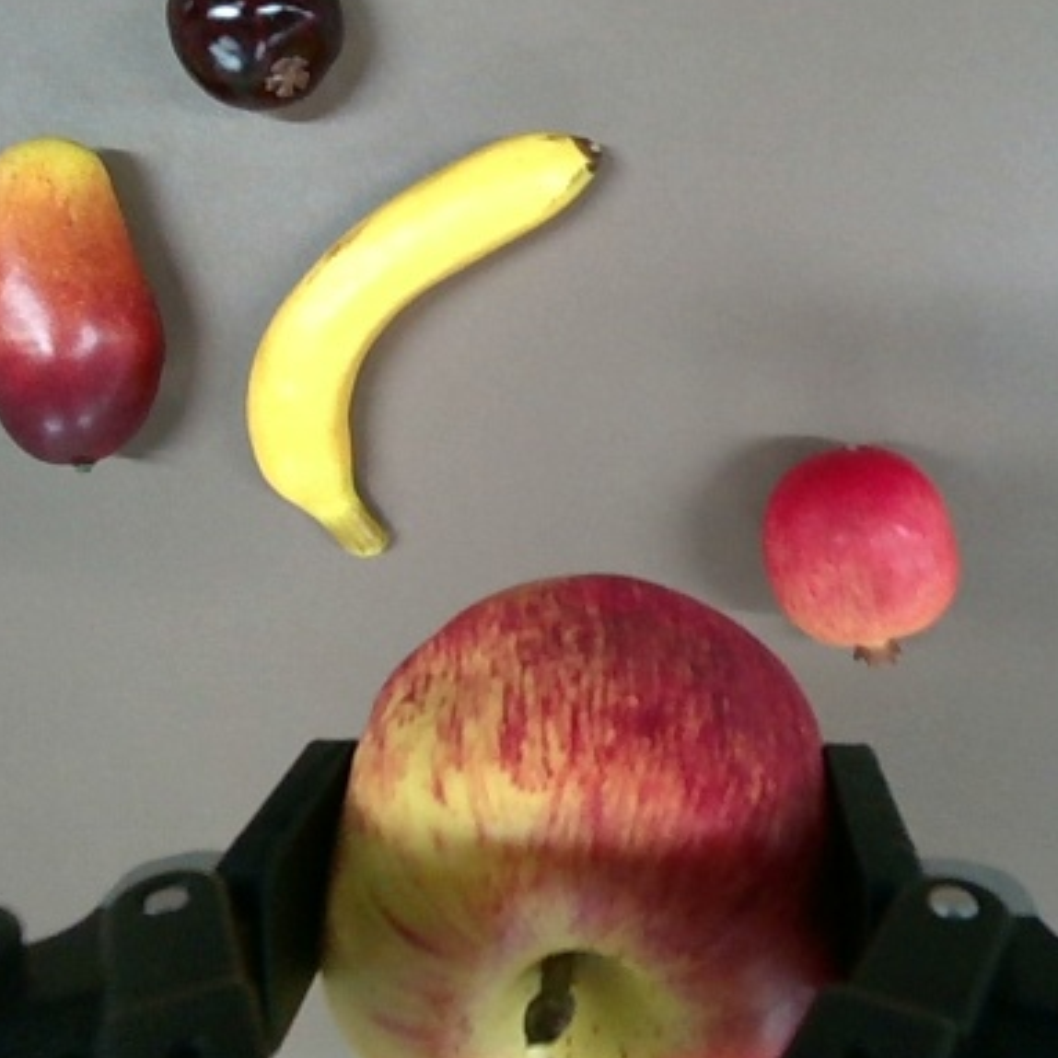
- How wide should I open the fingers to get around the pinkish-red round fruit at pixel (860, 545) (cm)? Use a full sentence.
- The breadth of the pinkish-red round fruit at pixel (860, 545) is about 7.1 cm.
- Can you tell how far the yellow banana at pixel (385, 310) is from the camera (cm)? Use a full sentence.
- The yellow banana at pixel (385, 310) lies at roughly 40.7 cm from the camera.
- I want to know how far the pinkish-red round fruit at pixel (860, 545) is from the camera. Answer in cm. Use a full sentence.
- Looking through the camera, the pinkish-red round fruit at pixel (860, 545) is about 39.1 cm away.
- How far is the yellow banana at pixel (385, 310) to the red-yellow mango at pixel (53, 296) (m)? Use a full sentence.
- The straight-line distance between the yellow banana at pixel (385, 310) and the red-yellow mango at pixel (53, 296) is 0.116 m.
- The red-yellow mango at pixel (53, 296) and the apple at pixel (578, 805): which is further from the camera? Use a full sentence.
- Of the pair the red-yellow mango at pixel (53, 296) and the apple at pixel (578, 805), the one farther out is the red-yellow mango.
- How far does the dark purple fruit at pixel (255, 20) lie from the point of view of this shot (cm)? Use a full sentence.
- The distance from the camera to the dark purple fruit at pixel (255, 20) is 37.2 cm.
